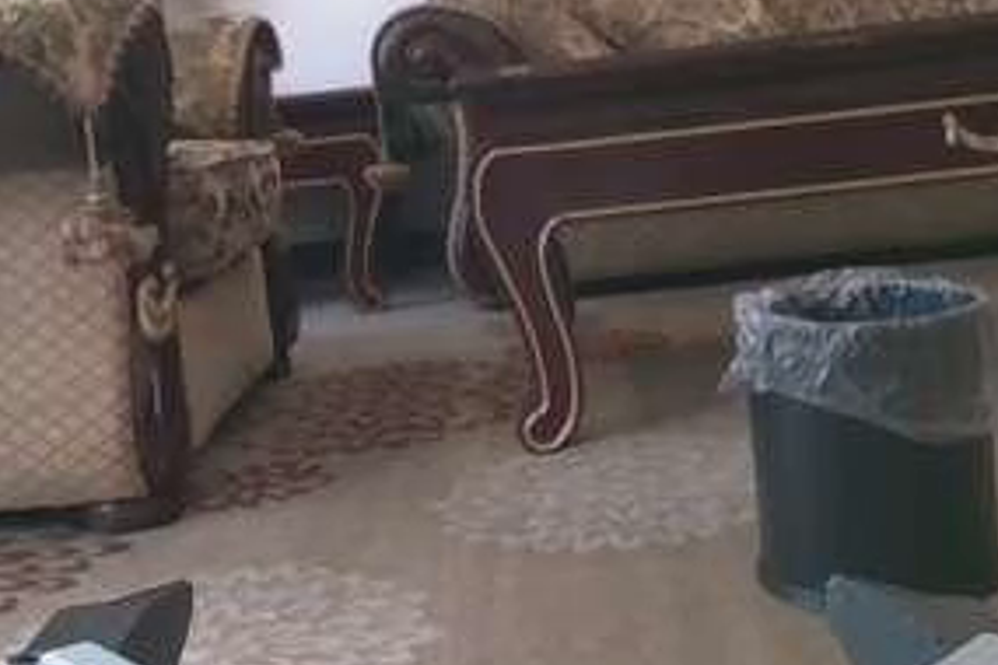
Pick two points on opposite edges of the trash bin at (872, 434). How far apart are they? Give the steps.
True span: about 20.6 cm
Edges: (756, 444), (997, 425)
Apparent span = sqrt((997 - 756)^2 + (444 - 425)^2) = 242 px
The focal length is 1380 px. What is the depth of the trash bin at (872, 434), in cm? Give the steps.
Distance = focal length * true span / apparent span = 1380 * 20.6 / 242 = 117.5 cm
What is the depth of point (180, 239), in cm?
183.0
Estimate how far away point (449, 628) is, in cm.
128.3
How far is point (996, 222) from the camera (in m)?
2.870
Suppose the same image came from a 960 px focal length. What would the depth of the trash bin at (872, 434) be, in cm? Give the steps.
Distance = focal length * true span / apparent span = 960 * 20.6 / 242 = 81.7 cm
